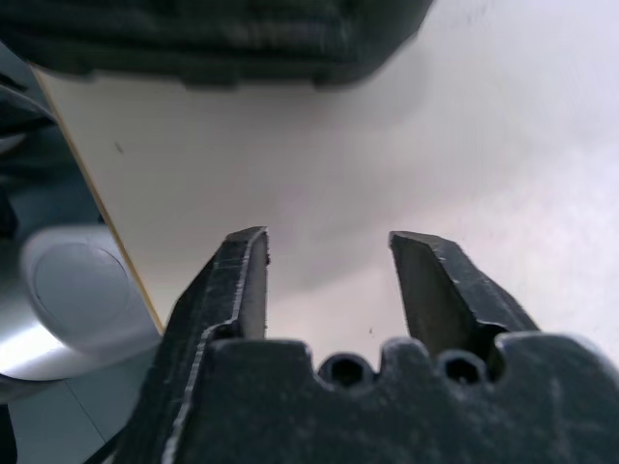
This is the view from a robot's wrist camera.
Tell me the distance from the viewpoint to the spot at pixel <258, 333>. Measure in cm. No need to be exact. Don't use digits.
eight centimetres
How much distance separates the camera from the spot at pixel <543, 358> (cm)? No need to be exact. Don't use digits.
six centimetres
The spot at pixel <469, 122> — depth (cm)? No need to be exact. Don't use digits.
fourteen centimetres
